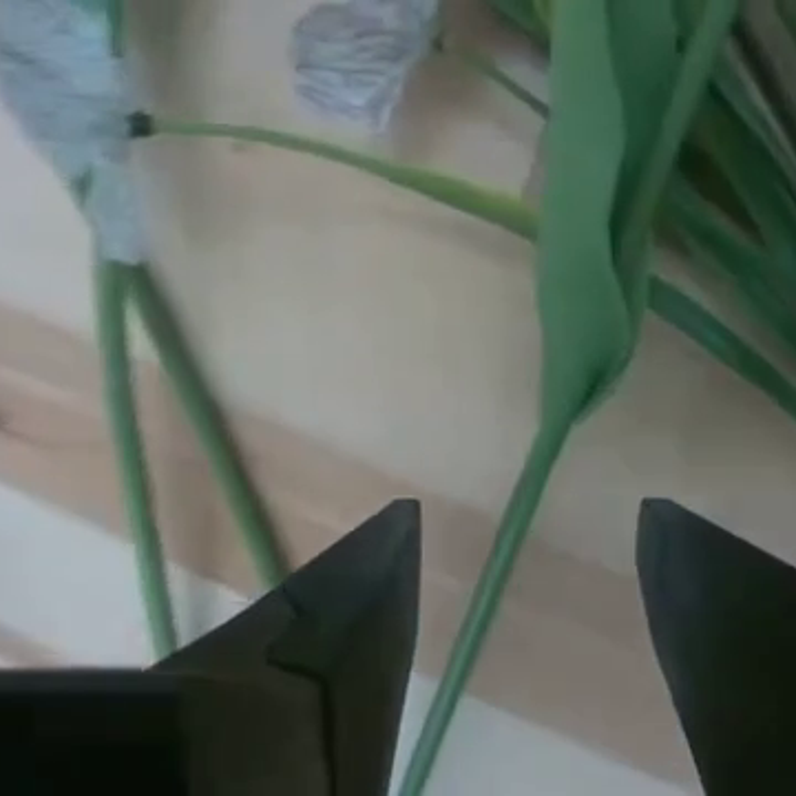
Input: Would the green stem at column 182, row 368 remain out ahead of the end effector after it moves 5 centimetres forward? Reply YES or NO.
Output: NO.
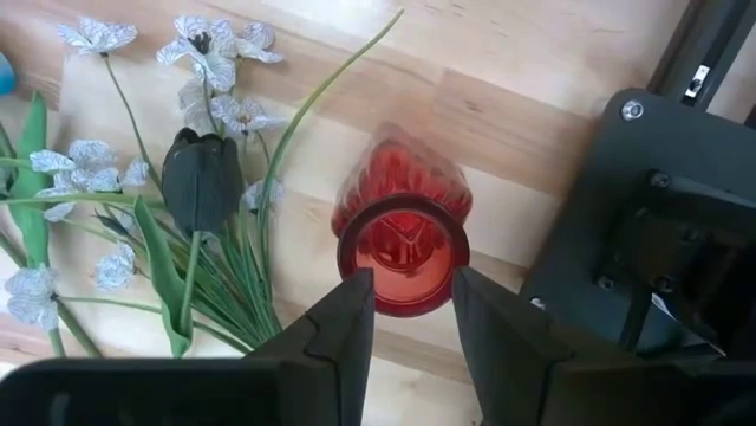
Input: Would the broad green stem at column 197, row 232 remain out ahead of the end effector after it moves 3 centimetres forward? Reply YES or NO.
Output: YES.
